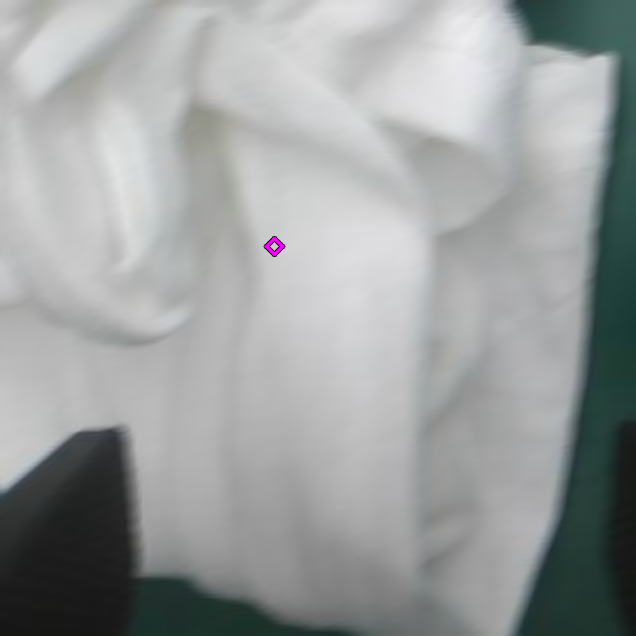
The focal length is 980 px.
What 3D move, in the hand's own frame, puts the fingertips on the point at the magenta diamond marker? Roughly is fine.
left: 13 mm, up: 18 mm, forward: 40 mm
